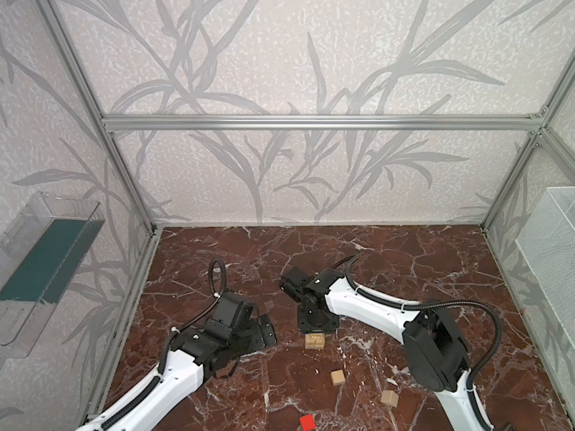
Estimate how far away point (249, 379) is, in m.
0.895
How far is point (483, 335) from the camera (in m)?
0.977
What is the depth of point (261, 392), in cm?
87.3
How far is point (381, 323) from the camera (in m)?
0.607
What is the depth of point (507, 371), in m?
0.911
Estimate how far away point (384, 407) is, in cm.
85.1
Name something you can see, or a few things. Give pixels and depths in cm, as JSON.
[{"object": "red cube block", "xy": [308, 423], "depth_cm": 81.9}, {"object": "small wood cube", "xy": [389, 397], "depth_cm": 85.0}]
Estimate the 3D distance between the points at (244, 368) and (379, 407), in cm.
34.9
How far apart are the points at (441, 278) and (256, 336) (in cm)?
64.6
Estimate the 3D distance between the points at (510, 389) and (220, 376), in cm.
71.5
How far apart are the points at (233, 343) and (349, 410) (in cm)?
37.1
